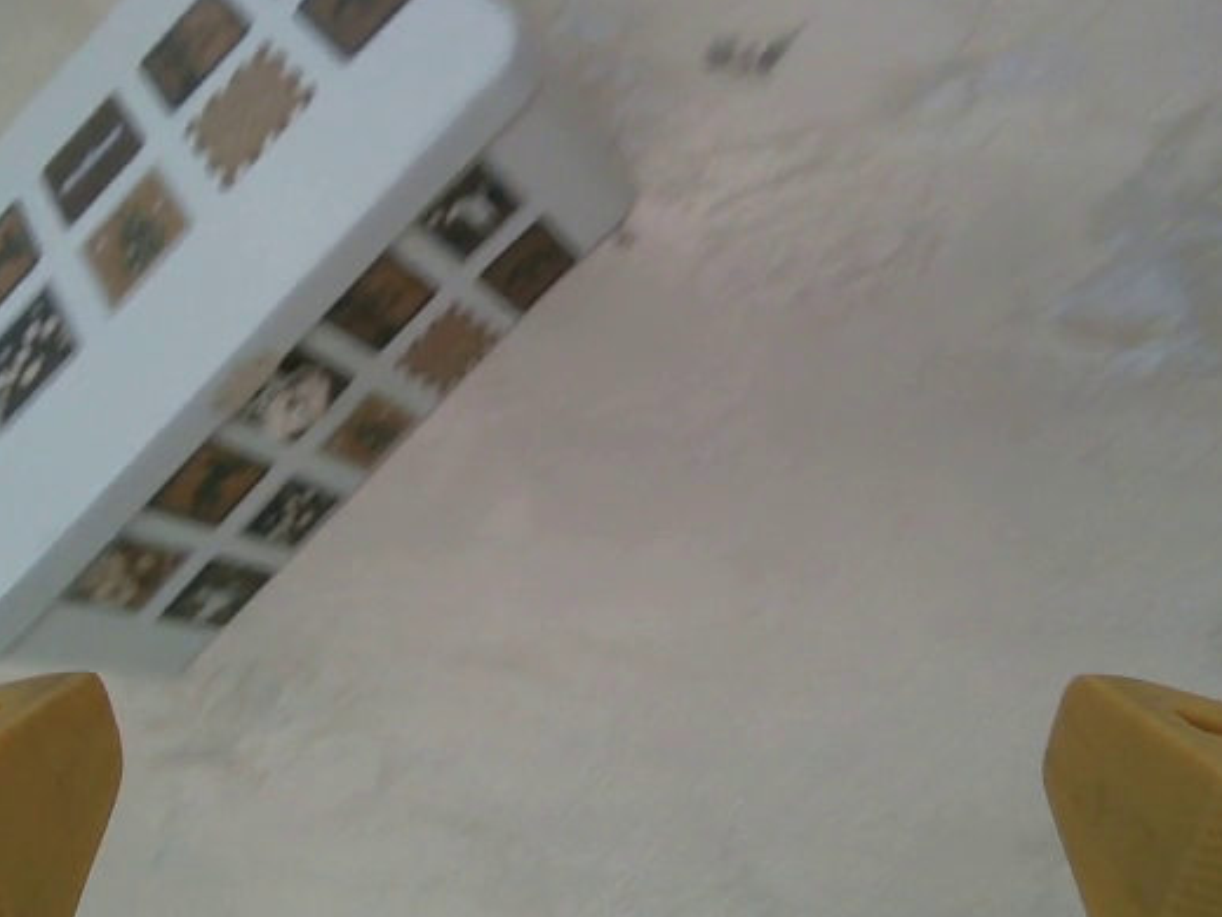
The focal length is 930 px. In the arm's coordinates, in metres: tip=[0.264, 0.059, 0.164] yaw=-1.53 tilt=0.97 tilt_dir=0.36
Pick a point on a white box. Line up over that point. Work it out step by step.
White box: pixel (304, 177)
Spot straight below the gripper: (851, 773)
Error right in the picture ≈ -0.113 m
Error up in the picture ≈ 0.150 m
Picture right, in the arm's axes = (cos(yaw), sin(yaw)) = (cos(-1.53), sin(-1.53)) = (0.041, -0.999)
Picture up, in the arm's axes = (-sin(yaw), cos(yaw)) = (0.999, 0.041)
Move = error right × picture right + error up × picture up = -0.113 × (0.041, -0.999) + 0.150 × (0.999, 0.041) = (0.145, 0.119) m
Target = tip + move = (0.264, 0.059) + (0.145, 0.119) = (0.409, 0.178) m
Length of the move = √(0.145² + 0.119²) = 0.188 m
Lined up to begin with (within 0.02 m)? 0.188 ≥ 0.02, so no
